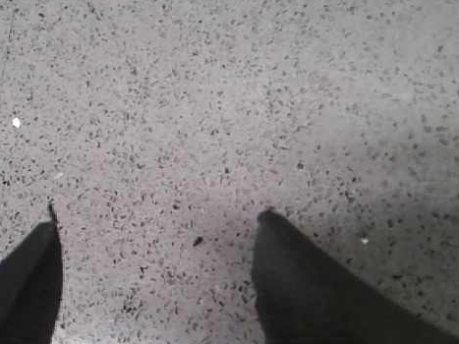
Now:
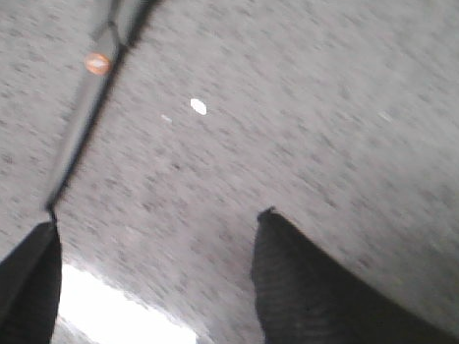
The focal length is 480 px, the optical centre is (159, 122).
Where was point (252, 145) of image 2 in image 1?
[67, 141]
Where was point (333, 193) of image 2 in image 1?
[142, 158]
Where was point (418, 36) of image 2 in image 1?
[180, 4]
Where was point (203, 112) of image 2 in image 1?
[20, 126]
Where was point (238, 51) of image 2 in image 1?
[40, 63]
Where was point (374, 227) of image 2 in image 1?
[180, 175]
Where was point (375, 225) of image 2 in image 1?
[180, 173]
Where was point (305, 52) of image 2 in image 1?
[95, 46]
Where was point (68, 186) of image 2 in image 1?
out of view
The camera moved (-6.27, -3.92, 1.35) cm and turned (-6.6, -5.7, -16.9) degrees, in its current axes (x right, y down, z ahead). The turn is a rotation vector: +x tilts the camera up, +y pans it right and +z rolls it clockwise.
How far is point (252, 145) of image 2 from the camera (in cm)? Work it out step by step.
In image 1: (67, 141)
Lens distortion: small
With the camera's turn undone = (67, 141) rotated by (6.6, 5.7, 16.9) degrees = (121, 66)
Shift in x = 121 − 252 = -131 px
Pixels from centre = 121 − 159 = -38 px
Depth = (focal length × move right − pixels from centre × move ahead) ÷ shift = (480 × (-6.27) − (-38) × 1.35) ÷ (-131) = (-3009.6 − (-51.3)) ÷ (-131) = -2958.3 ÷ (-131) = 22.6 cm
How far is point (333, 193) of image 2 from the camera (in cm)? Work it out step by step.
In image 1: (142, 158)
Lens distortion: small
With the camera's turn undone = (142, 158) rotated by (6.6, 5.7, 16.9) degrees = (188, 104)
Shift in x = 188 − 333 = -145 px
Pixels from centre = 188 − 159 = 29 px
Depth = (focal length × move right − pixels from centre × move ahead) ÷ shift = (480 × (-6.27) − 29 × 1.35) ÷ (-145) = (-3009.6 − 39.15) ÷ (-145) = -3048.75 ÷ (-145) = 21.0 cm
